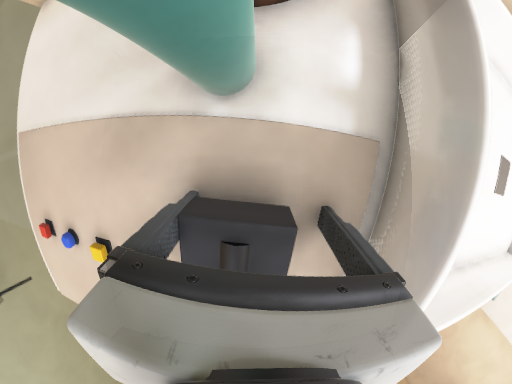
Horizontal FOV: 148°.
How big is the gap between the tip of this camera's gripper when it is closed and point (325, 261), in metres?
0.107

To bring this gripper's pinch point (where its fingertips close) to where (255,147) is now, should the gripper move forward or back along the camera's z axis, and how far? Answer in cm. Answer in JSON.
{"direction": "back", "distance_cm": 2.2}

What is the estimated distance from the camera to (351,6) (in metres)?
0.136

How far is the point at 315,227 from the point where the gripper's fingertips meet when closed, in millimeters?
65

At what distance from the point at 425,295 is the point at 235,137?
225 millimetres

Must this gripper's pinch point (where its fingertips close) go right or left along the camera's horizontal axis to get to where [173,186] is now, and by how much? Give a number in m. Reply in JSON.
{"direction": "left", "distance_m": 0.091}

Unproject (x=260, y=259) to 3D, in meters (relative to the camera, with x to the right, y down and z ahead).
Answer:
(0.004, 0.052, 0.148)

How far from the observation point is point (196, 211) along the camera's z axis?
0.485 feet

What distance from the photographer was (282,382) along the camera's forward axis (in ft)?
0.088

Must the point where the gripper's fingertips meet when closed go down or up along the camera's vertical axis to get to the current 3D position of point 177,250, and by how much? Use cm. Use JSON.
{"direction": "down", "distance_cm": 5.4}

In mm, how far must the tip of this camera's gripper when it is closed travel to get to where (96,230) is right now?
237

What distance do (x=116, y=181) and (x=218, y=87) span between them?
0.540ft

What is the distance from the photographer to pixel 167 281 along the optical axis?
62 millimetres

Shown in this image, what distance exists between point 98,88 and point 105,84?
1.3 centimetres

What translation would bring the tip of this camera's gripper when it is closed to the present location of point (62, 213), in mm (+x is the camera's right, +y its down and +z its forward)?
(-319, 18, 5)

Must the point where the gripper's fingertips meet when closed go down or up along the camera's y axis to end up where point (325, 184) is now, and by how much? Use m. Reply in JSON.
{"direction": "up", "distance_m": 0.025}

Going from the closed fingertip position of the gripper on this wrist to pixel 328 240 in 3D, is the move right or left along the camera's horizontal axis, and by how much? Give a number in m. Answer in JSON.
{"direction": "right", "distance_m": 0.063}

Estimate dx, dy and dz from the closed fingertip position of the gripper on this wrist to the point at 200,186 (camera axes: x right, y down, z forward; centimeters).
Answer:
(-6.1, -2.3, -1.1)

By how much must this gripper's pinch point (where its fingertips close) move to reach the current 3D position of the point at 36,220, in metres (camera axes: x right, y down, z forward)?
(-0.450, 0.041, 0.013)

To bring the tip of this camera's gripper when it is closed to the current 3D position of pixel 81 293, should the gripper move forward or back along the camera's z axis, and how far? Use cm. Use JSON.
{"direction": "forward", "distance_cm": 6.3}
